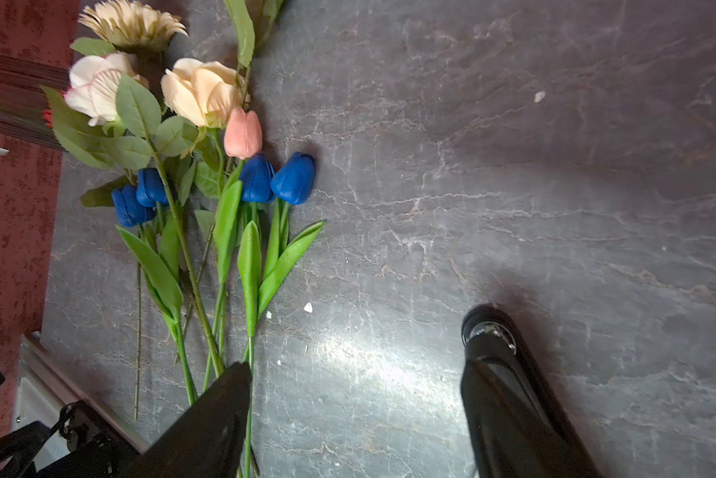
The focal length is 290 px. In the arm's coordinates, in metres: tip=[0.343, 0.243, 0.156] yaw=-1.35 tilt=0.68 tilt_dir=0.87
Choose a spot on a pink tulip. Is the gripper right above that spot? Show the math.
Pink tulip: at (243, 134)
Spot straight below the gripper: (434, 297)
Error right in the picture: about -0.165 m
Error up in the picture: about 0.132 m
Picture right, in the arm's axes = (cos(yaw), sin(yaw)) = (cos(-1.35), sin(-1.35)) = (0.219, -0.976)
Picture up, in the arm's axes = (-sin(yaw), cos(yaw)) = (0.976, 0.219)
Move = error right * picture right + error up * picture up = -0.165 * (0.219, -0.976) + 0.132 * (0.976, 0.219) = (0.093, 0.190) m
Target = tip + move = (0.343, 0.243) + (0.093, 0.190) = (0.436, 0.433) m
Length of the move = sqrt(0.093^2 + 0.190^2) = 0.212 m
Lined up (within 0.02 m)? 0.212 >= 0.02, so no
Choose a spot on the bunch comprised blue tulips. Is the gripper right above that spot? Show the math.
Bunch comprised blue tulips: at (294, 178)
Spot straight below the gripper: (434, 297)
Error right in the picture: about -0.109 m
Error up in the picture: about 0.089 m
Picture right, in the arm's axes = (cos(yaw), sin(yaw)) = (cos(-1.35), sin(-1.35)) = (0.219, -0.976)
Picture up, in the arm's axes = (-sin(yaw), cos(yaw)) = (0.976, 0.219)
Move = error right * picture right + error up * picture up = -0.109 * (0.219, -0.976) + 0.089 * (0.976, 0.219) = (0.063, 0.126) m
Target = tip + move = (0.343, 0.243) + (0.063, 0.126) = (0.406, 0.369) m
Length of the move = sqrt(0.063^2 + 0.126^2) = 0.141 m
Lined up (within 0.02 m)? 0.141 >= 0.02, so no
